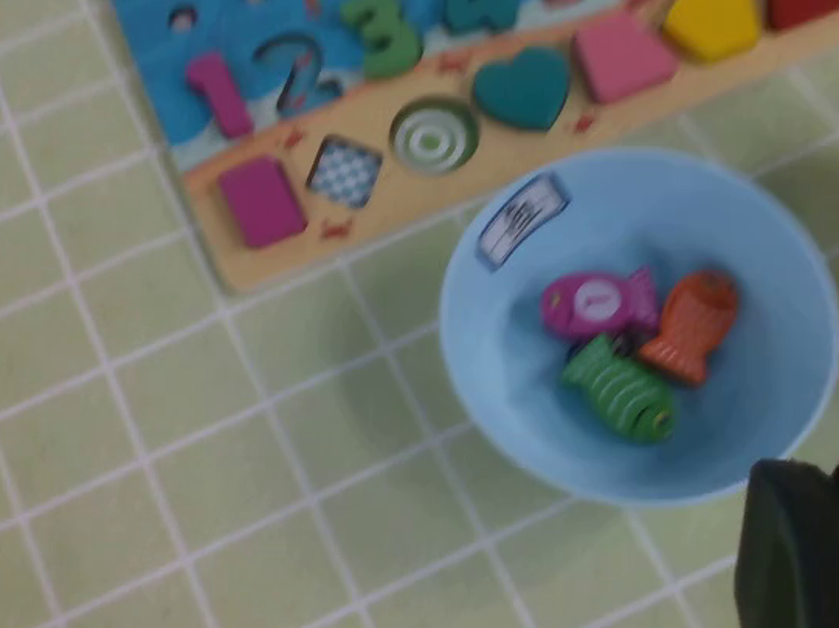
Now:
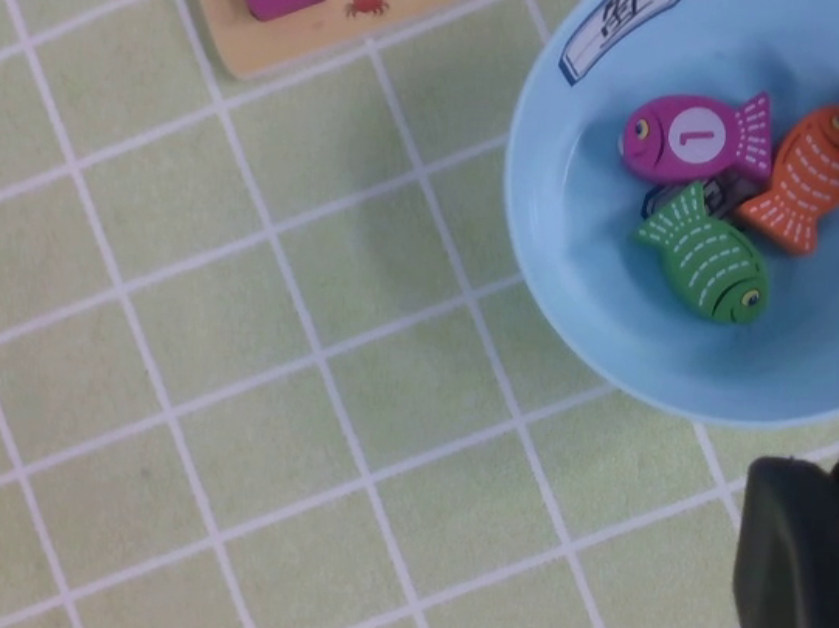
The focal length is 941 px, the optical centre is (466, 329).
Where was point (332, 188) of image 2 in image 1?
[318, 365]
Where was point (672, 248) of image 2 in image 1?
[591, 384]
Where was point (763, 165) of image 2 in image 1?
[653, 317]
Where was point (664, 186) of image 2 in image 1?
[581, 342]
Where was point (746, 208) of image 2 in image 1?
[645, 350]
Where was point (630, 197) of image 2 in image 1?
[555, 353]
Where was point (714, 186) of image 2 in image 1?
[621, 340]
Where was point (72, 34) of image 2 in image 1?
[109, 268]
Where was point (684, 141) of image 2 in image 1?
[588, 305]
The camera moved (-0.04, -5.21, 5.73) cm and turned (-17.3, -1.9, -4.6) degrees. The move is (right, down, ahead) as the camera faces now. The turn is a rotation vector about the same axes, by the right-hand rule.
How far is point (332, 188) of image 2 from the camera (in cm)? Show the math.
Match in image 1: (318, 365)
Lens distortion: small
Without the rotation = (318, 365) rotated by (17.3, 1.9, 4.6) degrees = (354, 64)
Shift in y = 64 - 188 = -124 px
Pixels from centre = 64 - 329 = -265 px
Depth = (focal length · move down - pixels from centre · move ahead) / shift = (941 · (-5.21) - (-265) · 5.73) / (-124) = (-4902.61 - (-1518.45)) / (-124) = -3384.16 / (-124) = 27.3 cm
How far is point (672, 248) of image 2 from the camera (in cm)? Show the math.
Match in image 1: (591, 384)
Lens distortion: small
Without the rotation = (591, 384) rotated by (17.3, 1.9, 4.6) degrees = (634, 107)
Shift in y = 107 - 248 = -141 px
Pixels from centre = 107 - 329 = -222 px
Depth = (focal length · move down - pixels from centre · move ahead) / shift = (941 · (-5.21) - (-222) · 5.73) / (-141) = (-4902.61 - (-1272.06)) / (-141) = -3630.55 / (-141) = 25.7 cm
